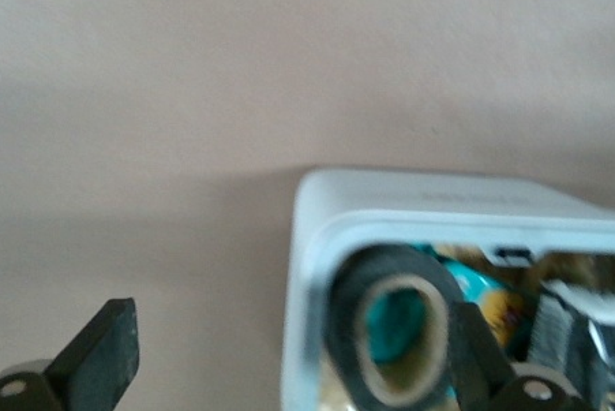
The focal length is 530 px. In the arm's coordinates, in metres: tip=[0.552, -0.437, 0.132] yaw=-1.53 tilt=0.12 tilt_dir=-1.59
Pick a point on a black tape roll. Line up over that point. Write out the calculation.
Black tape roll: pixel (393, 392)
Going straight down, the gripper lands at: (288, 302)
Offset right in the picture ≈ 0.036 m
Offset up in the picture ≈ -0.032 m
Picture right, in the arm's axes = (cos(yaw), sin(yaw)) = (cos(-1.53), sin(-1.53)) = (0.041, -0.999)
Picture up, in the arm's axes = (-sin(yaw), cos(yaw)) = (0.999, 0.041)
Move = offset right × picture right + offset up × picture up = 0.036 × (0.041, -0.999) + (-0.032) × (0.999, 0.041) = (-0.030, -0.037) m
New position = tip + move = (0.552, -0.437) + (-0.030, -0.037) = (0.522, -0.474) m
Distance to move = √((-0.030)² + (-0.037)²) = 0.048 m
Lined up before moving (within 0.02 m)? 0.048 ≥ 0.02, so no
